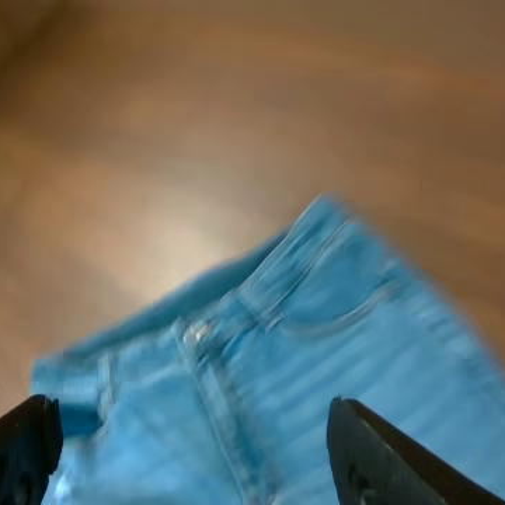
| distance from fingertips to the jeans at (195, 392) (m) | 0.34 |
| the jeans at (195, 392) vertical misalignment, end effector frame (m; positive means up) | -0.23 |
